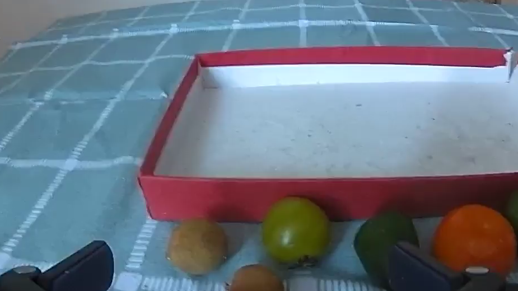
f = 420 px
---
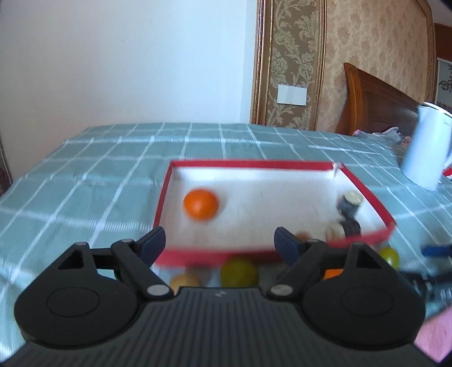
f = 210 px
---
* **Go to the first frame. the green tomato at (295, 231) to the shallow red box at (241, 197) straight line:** 0.038 meters
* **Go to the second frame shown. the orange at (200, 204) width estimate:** 0.045 meters
